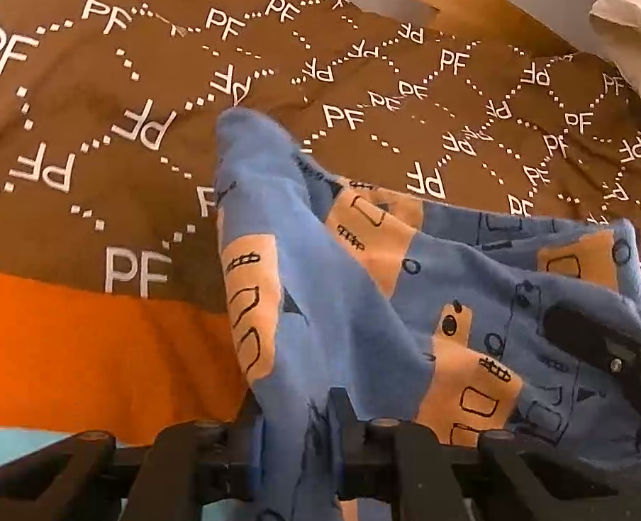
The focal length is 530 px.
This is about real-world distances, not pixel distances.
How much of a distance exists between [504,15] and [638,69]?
0.18 metres

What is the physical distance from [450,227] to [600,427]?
4.36 inches

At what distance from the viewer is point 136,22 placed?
0.29 meters

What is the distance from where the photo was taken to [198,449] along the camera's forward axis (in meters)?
0.09

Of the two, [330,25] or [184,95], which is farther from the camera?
[330,25]

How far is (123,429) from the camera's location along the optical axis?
0.608 ft

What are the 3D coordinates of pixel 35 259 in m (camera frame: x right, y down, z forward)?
(-0.124, -0.001, 0.205)

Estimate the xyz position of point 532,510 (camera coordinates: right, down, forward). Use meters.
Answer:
(0.031, 0.036, 0.066)

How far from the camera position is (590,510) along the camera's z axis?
0.06m

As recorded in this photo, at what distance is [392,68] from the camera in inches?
18.92

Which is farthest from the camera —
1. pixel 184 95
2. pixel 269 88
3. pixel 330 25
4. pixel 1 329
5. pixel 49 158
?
pixel 330 25

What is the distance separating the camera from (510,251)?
0.23 metres

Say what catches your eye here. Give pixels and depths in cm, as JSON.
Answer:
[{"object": "bunched blue pants", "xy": [361, 292], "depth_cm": 17.6}]

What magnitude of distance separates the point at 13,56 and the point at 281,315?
20.1 centimetres

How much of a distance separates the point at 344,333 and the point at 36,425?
116 millimetres

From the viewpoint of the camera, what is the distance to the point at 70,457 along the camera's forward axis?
0.265 ft

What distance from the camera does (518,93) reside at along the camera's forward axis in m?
0.52

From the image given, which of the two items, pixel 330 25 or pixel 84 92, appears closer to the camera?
pixel 84 92
